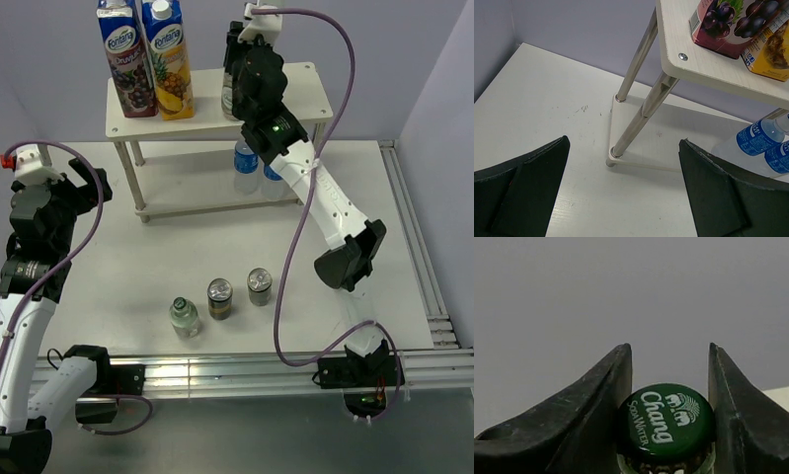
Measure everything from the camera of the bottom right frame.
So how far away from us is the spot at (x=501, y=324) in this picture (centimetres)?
Approximately 44.9 centimetres.
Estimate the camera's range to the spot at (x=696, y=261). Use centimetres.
Approximately 36.8 centimetres.
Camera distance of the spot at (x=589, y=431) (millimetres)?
Approximately 91 millimetres.
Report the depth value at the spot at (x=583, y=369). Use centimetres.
Approximately 47.5 centimetres.
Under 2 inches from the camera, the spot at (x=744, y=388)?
No.
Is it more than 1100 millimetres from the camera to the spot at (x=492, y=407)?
No.
